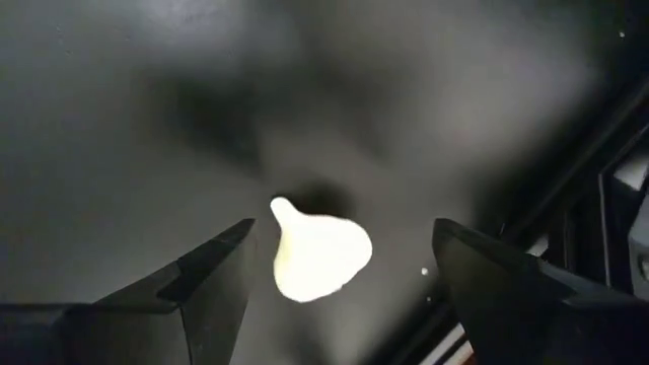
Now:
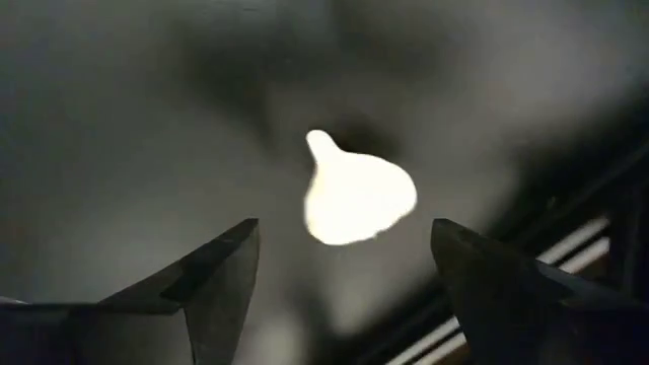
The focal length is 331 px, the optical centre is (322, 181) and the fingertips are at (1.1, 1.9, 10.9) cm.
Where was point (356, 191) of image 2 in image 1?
[317, 251]
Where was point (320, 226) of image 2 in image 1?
[289, 286]
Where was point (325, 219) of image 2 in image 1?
[294, 279]
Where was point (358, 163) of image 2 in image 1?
[318, 225]
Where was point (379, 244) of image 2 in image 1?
[351, 291]
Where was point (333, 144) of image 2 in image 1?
[294, 210]
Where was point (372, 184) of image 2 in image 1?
[330, 242]
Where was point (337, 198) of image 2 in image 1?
[301, 259]
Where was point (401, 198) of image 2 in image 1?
[357, 252]
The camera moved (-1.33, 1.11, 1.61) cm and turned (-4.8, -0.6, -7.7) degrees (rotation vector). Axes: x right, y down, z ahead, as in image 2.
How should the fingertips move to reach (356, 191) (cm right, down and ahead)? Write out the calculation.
In image 1: (317, 251)
Lens distortion: small
Corrected for the turn = (317, 251) rotated by (4.8, 0.6, 7.7) degrees = (313, 221)
Parallax in x = 313 - 356 = -43 px
Pixels from centre = 313 - 322 = -9 px
Depth = (focal length * move right - pixels from centre * move ahead) / parallax = (331 * (-1.33) - (-9) * 1.61) / (-43) = (-440.23 - (-14.49)) / (-43) = -425.74 / (-43) = 9.9 cm
Right of the camera = (x - centre x) * depth / focal length = (356 - 322) * 9.9 / 331 = 1.0 cm
Down from the camera = (y - centre y) * depth / focal length = (191 - 181) * 9.9 / 331 = 0.3 cm
Offset = (right, down, depth) - fingertips = (1.0, 0.3, 9.9) - (1.1, 1.9, 10.9) = (-0.1, -1.6, -1.0) cm
Between the fingers? no
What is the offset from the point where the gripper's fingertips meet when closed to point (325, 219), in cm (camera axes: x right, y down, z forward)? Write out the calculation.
In image 1: (294, 279)
Lens distortion: small
Corrected for the turn = (294, 279) rotated by (4.8, 0.6, 7.7) degrees = (287, 245)
Parallax in x = 287 - 325 = -38 px
Pixels from centre = 287 - 322 = -35 px
Depth = (focal length * move right - pixels from centre * move ahead) / parallax = (331 * (-1.33) - (-35) * 1.61) / (-38) = (-440.23 - (-56.35)) / (-38) = -383.88 / (-38) = 10.1 cm
Right of the camera = (x - centre x) * depth / focal length = (325 - 322) * 10.1 / 331 = 0.1 cm
Down from the camera = (y - centre y) * depth / focal length = (219 - 181) * 10.1 / 331 = 1.2 cm
Offset = (right, down, depth) - fingertips = (0.1, 1.2, 10.1) - (1.1, 1.9, 10.9) = (-1.0, -0.7, -0.8) cm
Between the fingers? yes
